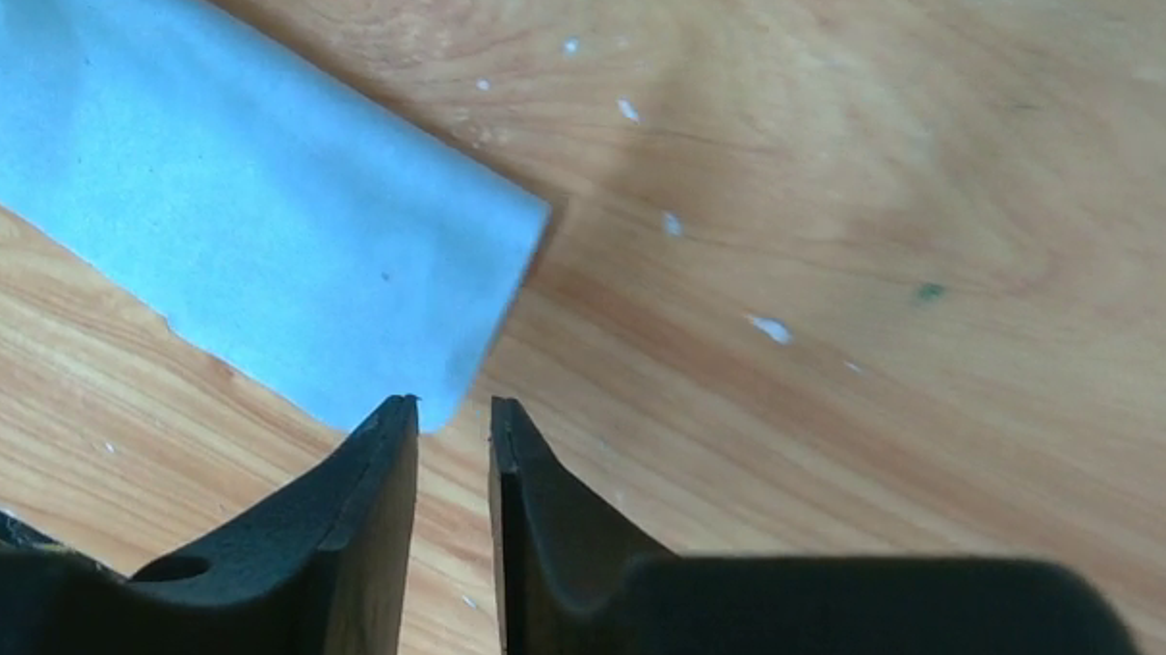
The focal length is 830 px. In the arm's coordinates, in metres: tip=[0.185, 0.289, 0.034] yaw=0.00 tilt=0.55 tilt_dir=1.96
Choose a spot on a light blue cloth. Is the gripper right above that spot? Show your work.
Light blue cloth: at (324, 245)
Where the gripper would land: (472, 383)
Offset right in the image ~ -0.029 m
Offset up in the image ~ 0.027 m
Image right, in the arm's axes = (cos(yaw), sin(yaw)) = (cos(0.00), sin(0.00)) = (1.000, 0.000)
Image up, in the arm's axes = (-sin(yaw), cos(yaw)) = (0.000, 1.000)
Move = offset right * image right + offset up * image up = -0.029 * (1.000, 0.000) + 0.027 * (0.000, 1.000) = (-0.029, 0.027) m
Goal = tip + move = (0.185, 0.289) + (-0.029, 0.027) = (0.156, 0.316) m
Length of the move = sqrt((-0.029)**2 + 0.027**2) = 0.040 m
Lined up (within 0.02 m)? 0.040 >= 0.02, so no
